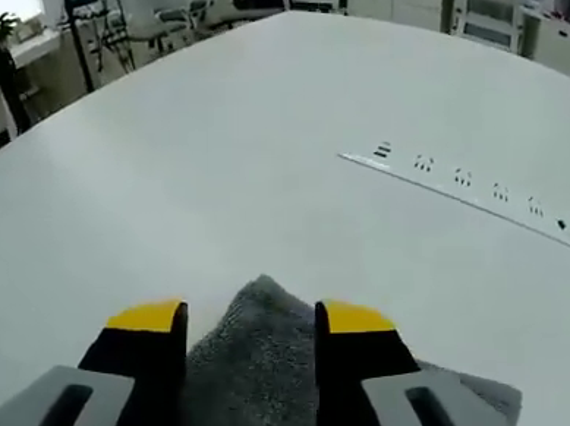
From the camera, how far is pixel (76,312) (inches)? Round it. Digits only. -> 7
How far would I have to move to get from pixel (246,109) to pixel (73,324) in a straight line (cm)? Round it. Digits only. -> 31
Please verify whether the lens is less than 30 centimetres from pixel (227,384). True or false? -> True
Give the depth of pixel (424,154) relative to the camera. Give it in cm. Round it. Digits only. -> 29
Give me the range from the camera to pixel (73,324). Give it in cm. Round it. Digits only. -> 17
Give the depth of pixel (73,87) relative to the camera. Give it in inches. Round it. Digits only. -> 88
